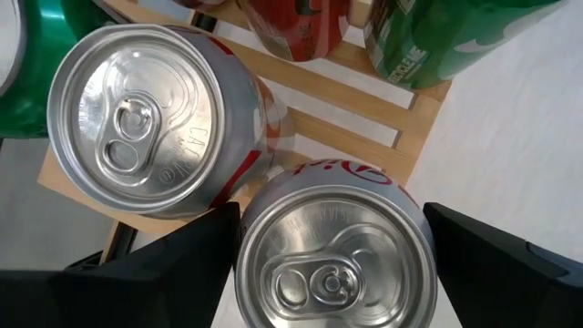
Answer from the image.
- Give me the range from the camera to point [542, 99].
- Around 0.338 m.
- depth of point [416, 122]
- Around 0.190 m.
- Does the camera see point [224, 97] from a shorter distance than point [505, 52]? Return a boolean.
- True
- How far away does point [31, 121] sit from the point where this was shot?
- Around 0.101 m.
